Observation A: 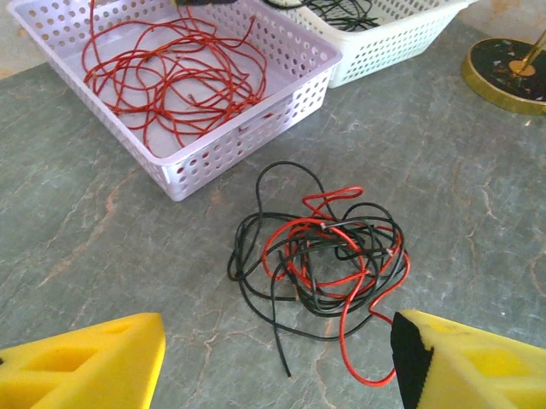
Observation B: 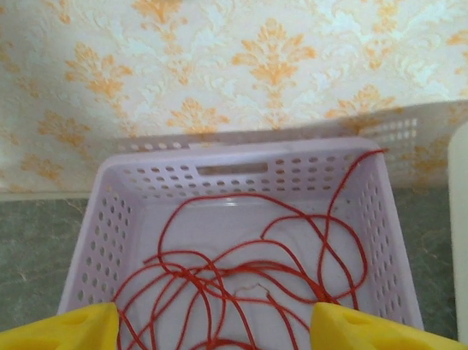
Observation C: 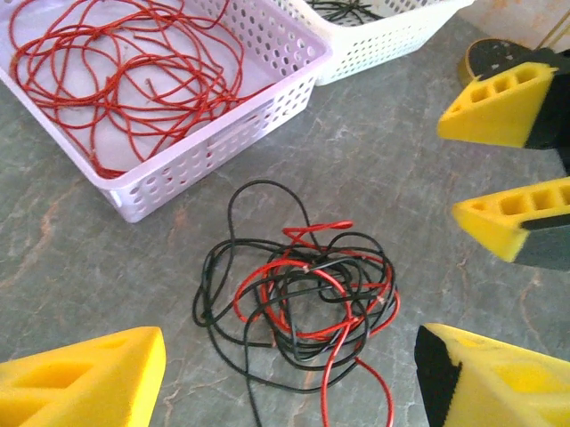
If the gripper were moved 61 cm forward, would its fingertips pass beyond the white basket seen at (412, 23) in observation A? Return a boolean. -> true
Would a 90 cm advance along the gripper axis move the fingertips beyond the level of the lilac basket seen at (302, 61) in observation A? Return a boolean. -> true
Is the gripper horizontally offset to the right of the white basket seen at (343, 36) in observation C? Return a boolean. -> false
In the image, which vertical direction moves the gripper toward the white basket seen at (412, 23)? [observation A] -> up
